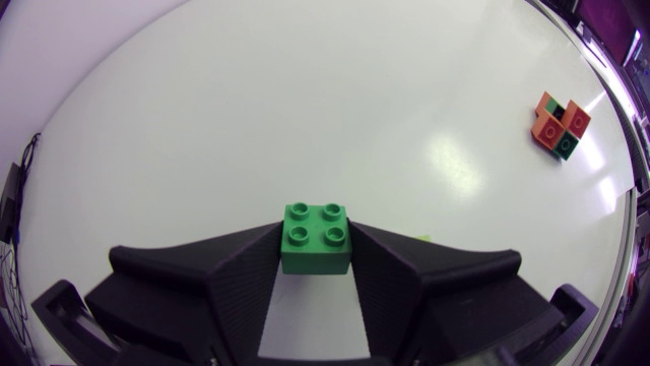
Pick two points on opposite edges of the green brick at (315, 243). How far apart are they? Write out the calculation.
True size ≈ 3.3 cm
Edge pixels: (315, 205), (315, 275)
Size in the image = 275 − 205 = 70 px
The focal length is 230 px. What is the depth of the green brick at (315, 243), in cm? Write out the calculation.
Distance from the camera = focal length × true size ÷ size in the image = 230 × 3.3 ÷ 70 = 10.8 cm
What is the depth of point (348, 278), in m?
0.132
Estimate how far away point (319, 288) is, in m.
0.130
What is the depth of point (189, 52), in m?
0.240
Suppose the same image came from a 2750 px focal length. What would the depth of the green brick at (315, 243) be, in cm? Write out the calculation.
Distance from the camera = focal length × true size ÷ size in the image = 2750 × 3.3 ÷ 70 = 129.6 cm
